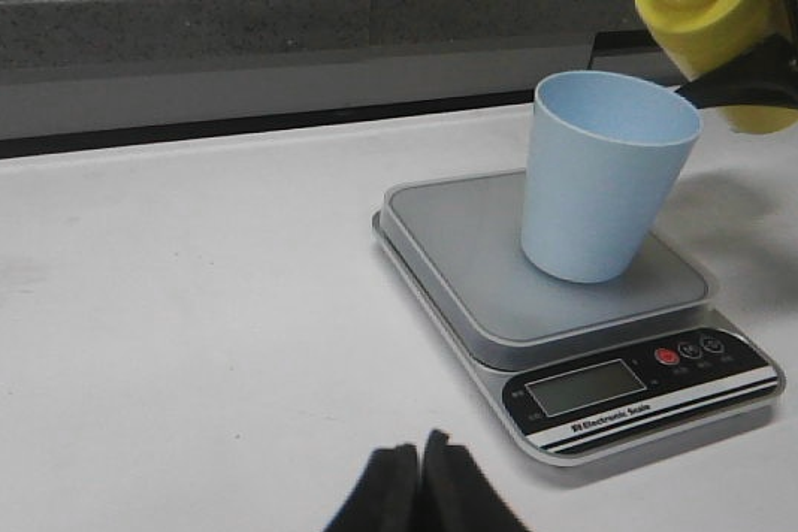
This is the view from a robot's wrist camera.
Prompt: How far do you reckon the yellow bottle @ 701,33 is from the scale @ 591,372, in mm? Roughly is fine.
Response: 189

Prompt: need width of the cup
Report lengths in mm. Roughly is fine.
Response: 66

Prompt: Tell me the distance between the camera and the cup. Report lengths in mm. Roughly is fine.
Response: 349

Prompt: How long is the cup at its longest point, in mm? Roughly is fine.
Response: 100

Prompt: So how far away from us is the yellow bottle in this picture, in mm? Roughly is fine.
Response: 383

